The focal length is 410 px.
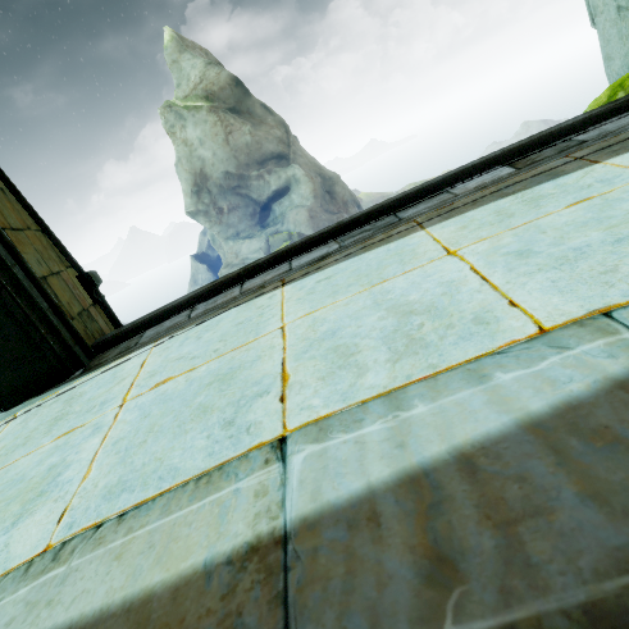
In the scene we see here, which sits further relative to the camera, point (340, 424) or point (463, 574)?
point (340, 424)

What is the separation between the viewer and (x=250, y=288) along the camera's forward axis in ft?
10.5

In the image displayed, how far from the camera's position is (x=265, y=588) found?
68 centimetres

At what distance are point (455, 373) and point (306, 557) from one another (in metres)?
0.56

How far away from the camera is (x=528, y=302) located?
1180 mm

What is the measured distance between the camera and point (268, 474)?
970mm

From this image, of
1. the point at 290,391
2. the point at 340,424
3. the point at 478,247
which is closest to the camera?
the point at 340,424

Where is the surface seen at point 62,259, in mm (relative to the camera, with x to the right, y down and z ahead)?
(-2589, -558, 4276)

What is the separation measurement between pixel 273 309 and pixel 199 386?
745mm

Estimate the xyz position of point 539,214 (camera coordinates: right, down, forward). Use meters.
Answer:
(1.00, -0.44, 1.84)

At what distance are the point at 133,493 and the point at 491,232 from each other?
5.81 feet

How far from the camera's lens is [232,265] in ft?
134

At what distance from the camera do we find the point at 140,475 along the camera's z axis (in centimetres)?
124

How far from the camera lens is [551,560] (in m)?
0.53

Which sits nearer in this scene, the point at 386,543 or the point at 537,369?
the point at 386,543

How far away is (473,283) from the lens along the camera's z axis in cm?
147

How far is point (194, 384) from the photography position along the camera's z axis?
1.78 metres

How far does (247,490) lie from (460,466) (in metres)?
0.49

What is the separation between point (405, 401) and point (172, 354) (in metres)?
1.78

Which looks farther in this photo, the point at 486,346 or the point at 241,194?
the point at 241,194

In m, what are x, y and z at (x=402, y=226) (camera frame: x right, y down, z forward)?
(0.61, -0.60, 2.86)

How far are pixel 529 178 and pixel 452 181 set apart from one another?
0.96 m

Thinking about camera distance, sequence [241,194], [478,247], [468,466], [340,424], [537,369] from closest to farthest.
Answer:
[468,466], [537,369], [340,424], [478,247], [241,194]
